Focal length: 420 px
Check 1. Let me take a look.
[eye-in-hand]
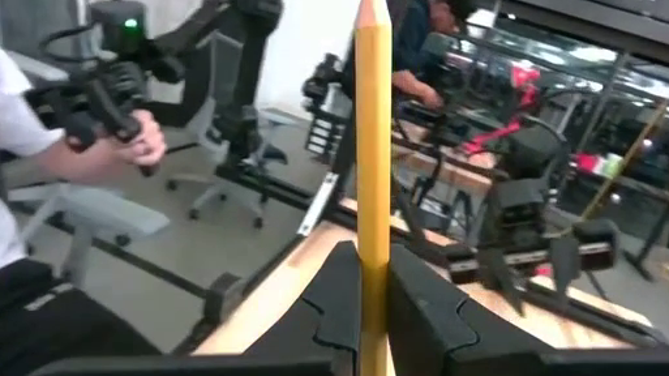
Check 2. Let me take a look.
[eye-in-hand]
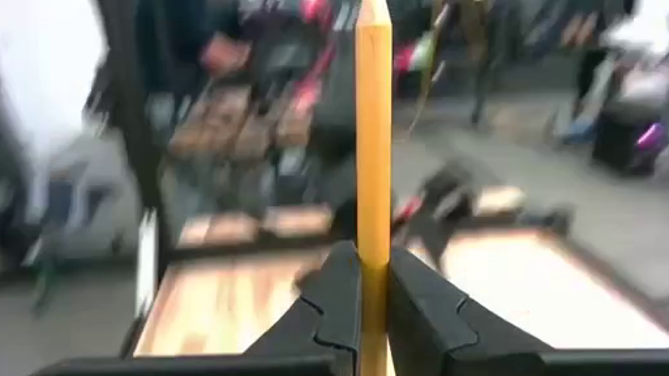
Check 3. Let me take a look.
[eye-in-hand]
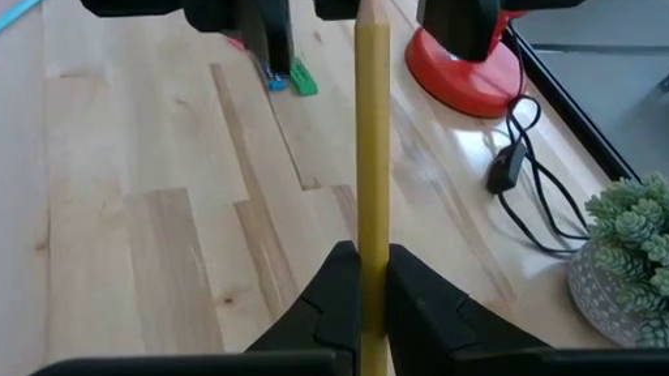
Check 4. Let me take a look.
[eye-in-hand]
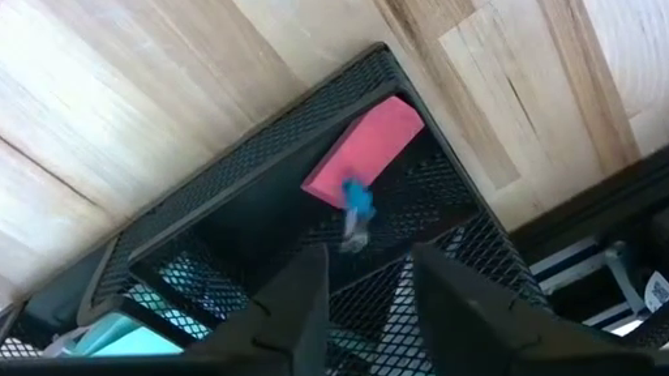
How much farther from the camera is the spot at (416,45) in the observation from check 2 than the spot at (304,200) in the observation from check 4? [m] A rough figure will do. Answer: 4.0 metres
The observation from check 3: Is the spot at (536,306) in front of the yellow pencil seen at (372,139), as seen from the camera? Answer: nope
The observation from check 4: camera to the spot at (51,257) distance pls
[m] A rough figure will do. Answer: 0.2 metres
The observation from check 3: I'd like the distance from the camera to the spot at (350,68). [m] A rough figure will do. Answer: 0.5 metres
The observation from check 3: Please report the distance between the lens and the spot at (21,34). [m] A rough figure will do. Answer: 0.4 metres
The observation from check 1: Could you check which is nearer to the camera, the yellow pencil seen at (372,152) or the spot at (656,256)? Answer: the yellow pencil seen at (372,152)
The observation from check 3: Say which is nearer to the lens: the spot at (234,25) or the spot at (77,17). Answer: the spot at (234,25)
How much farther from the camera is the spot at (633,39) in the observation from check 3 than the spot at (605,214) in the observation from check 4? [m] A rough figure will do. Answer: 2.8 metres
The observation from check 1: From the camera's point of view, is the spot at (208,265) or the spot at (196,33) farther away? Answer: the spot at (208,265)
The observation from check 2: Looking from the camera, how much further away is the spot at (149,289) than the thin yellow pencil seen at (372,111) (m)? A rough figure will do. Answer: 0.6 metres
